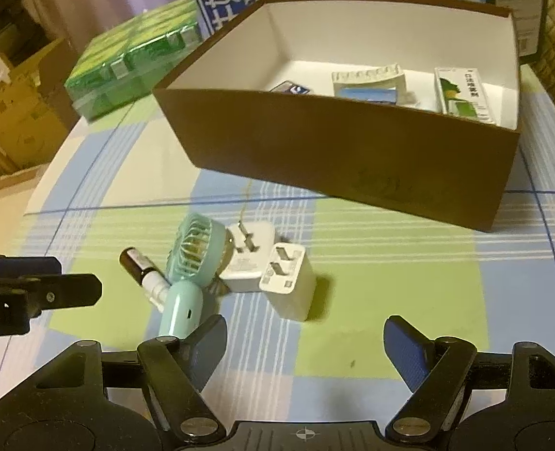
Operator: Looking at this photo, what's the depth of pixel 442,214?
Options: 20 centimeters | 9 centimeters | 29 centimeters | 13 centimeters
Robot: 29 centimeters
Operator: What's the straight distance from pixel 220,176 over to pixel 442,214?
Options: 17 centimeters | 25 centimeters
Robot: 25 centimeters
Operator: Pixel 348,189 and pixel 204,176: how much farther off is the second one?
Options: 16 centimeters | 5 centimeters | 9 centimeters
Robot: 9 centimeters
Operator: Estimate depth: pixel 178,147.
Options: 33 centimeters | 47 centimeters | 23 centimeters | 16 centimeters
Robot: 47 centimeters
